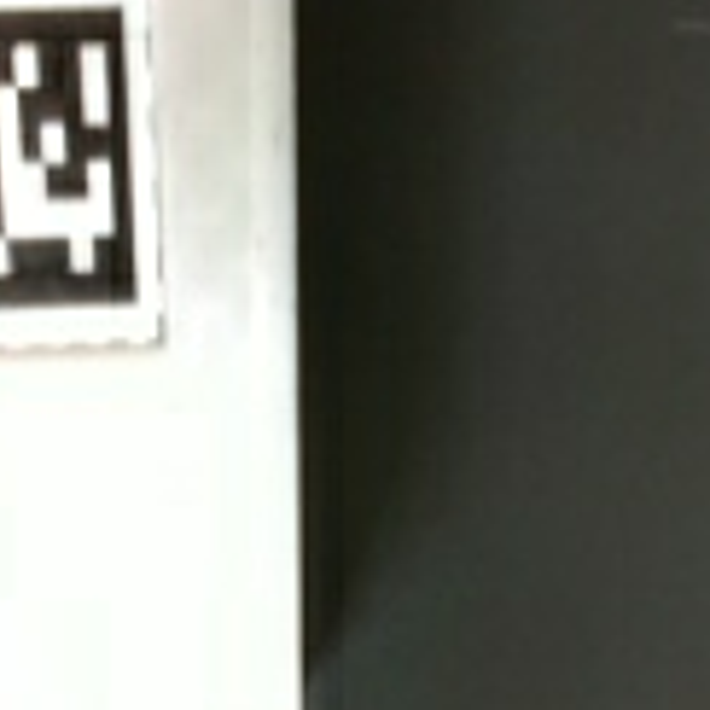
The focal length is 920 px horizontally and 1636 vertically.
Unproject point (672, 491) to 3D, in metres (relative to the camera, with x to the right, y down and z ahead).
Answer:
(0.052, 0.013, 0.153)

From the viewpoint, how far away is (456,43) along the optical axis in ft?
0.449

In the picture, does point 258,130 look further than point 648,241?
No

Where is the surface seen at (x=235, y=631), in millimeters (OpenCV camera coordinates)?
(-16, 20, 118)

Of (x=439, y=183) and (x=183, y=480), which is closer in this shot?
(x=183, y=480)

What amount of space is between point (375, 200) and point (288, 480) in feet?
0.117

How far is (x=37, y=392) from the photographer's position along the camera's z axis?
0.359 ft

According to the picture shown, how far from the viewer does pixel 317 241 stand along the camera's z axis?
0.141 metres

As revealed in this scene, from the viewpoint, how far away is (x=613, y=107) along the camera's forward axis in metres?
0.141

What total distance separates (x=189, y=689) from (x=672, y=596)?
0.084 m

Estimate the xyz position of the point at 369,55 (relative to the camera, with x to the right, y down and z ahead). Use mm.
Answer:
(2, -25, 136)

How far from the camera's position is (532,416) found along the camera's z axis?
0.149 metres

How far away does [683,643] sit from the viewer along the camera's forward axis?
15.9 cm

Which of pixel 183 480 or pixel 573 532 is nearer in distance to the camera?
pixel 183 480

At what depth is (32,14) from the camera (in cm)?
10.1

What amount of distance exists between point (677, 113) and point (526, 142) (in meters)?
0.023

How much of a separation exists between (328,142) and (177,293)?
0.037 meters

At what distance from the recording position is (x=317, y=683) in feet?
0.506

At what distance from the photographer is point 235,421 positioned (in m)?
0.112

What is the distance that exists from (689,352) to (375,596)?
0.055 metres
